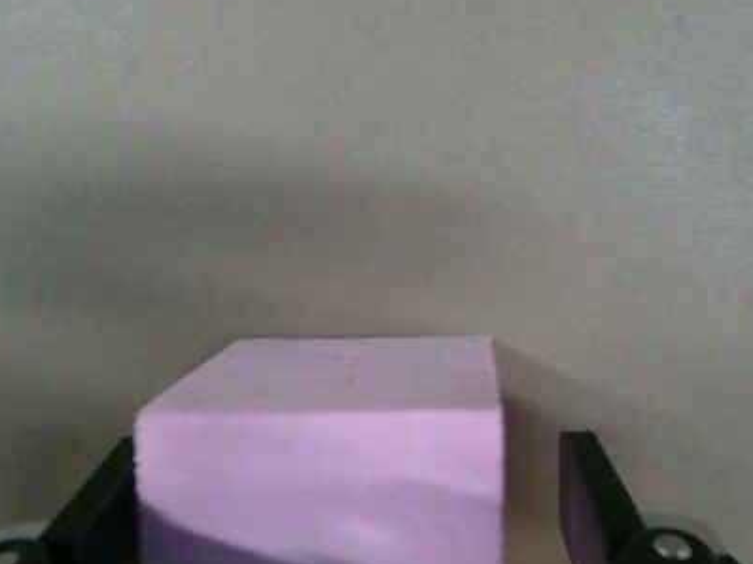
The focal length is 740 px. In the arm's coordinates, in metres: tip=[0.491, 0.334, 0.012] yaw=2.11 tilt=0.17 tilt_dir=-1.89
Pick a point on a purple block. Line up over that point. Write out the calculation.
Purple block: at (322, 475)
Where the gripper would land: (361, 451)
Offset right in the picture ≈ 0.001 m
Offset up in the picture ≈ 0.009 m (measured in the arm's xy plane; from this camera angle, the point appears below the landing spot)
Picture right, in the arm's axes = (cos(yaw), sin(yaw)) = (cos(2.11), sin(2.11)) = (-0.513, 0.858)
Picture up, in the arm's axes = (-sin(yaw), cos(yaw)) = (-0.858, -0.513)
Move = offset right · picture right + offset up · picture up = 0.001 · (-0.513, 0.858) + 0.009 · (-0.858, -0.513) = (-0.008, -0.004) m
Target = tip + move = (0.491, 0.334) + (-0.008, -0.004) = (0.483, 0.330) m
Length of the move = √((-0.008)² + (-0.004)²) = 0.009 m
Lined up already (within 0.02 m)? 0.009 < 0.02, so yes
